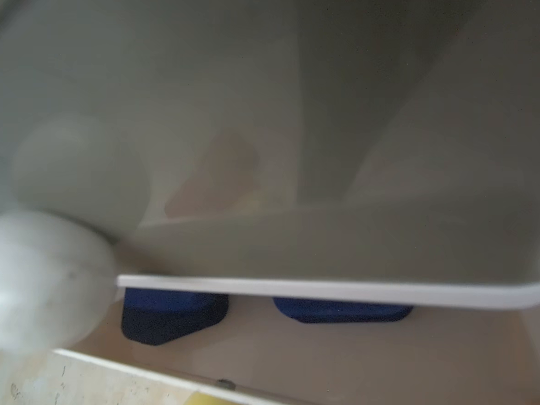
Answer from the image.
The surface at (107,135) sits 0.05 meters from the camera.
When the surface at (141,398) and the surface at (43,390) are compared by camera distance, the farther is the surface at (43,390).
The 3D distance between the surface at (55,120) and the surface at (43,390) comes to 0.42 meters.
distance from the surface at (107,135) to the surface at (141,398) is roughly 0.28 meters
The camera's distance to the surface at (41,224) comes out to 0.06 meters.
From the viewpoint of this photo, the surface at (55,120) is 0.05 meters away.
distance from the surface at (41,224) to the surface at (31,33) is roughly 0.03 meters
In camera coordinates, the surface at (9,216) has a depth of 0.06 meters.
